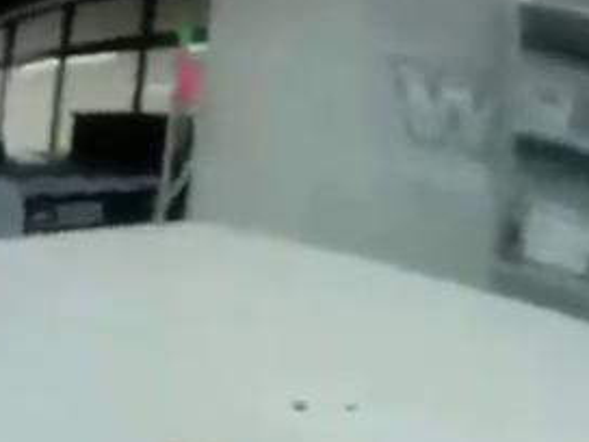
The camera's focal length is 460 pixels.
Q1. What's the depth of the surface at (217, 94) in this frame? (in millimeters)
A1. 2572 mm.

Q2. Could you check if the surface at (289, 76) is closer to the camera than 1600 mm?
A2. No.

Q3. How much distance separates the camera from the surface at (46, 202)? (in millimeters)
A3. 1846 mm.

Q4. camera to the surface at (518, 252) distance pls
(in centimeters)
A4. 211.4 cm.

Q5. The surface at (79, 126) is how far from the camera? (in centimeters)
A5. 289.3 cm.

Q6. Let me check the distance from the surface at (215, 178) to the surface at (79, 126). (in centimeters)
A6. 113.9 cm.

